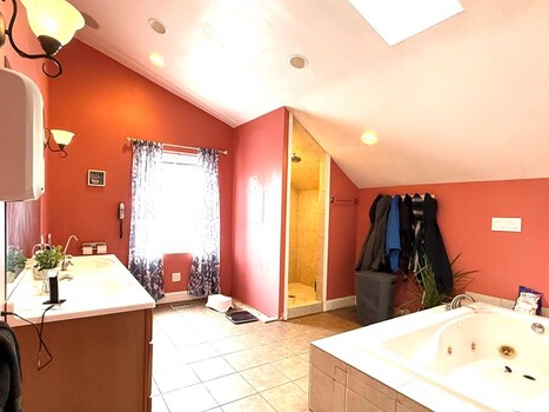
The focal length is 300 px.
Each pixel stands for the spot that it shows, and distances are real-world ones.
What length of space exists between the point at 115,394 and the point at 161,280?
2.53 metres

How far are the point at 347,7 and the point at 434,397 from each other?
224 cm

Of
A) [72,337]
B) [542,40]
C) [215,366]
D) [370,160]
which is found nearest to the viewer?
[72,337]

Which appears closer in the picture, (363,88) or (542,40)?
(542,40)

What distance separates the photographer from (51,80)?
3.13m

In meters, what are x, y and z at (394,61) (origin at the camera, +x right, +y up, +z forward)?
(0.84, 1.03, 2.32)

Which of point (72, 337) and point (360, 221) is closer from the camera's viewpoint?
point (72, 337)

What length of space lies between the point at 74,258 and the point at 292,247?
11.1 ft

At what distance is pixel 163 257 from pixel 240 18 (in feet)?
9.37

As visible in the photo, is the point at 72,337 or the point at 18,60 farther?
the point at 18,60

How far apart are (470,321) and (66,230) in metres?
4.09

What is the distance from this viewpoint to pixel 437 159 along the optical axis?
3063mm

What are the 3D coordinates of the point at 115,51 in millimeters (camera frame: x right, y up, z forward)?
(-1854, 1781, 3437)

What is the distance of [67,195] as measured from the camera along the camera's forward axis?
10.6ft

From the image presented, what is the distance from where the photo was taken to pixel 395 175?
3593mm

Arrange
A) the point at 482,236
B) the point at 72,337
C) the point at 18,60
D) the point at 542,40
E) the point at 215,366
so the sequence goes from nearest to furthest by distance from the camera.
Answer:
the point at 72,337
the point at 18,60
the point at 542,40
the point at 215,366
the point at 482,236

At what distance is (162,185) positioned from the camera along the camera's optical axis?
12.6 ft

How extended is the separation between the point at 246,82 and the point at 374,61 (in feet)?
4.39

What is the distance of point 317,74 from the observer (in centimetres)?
270

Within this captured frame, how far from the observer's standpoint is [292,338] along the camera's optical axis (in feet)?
10.1

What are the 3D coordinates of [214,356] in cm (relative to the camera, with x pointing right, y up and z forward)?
(-55, -135, 261)

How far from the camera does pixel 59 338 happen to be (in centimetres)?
119

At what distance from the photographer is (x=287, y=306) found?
11.7 feet
